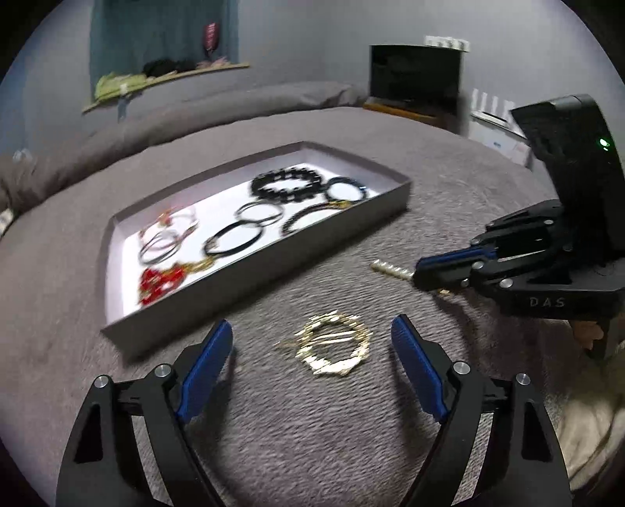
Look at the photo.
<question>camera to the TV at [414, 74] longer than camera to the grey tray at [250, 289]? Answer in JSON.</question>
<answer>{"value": true}</answer>
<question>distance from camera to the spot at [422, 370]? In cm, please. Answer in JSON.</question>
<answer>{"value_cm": 7.6}</answer>
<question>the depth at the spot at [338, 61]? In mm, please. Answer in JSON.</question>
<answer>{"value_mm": 1715}</answer>
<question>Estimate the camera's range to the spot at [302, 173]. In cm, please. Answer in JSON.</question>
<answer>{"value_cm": 29.9}</answer>
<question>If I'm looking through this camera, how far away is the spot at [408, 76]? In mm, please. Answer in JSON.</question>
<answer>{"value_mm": 1153}</answer>
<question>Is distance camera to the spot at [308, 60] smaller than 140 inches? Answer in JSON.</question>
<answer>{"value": true}</answer>
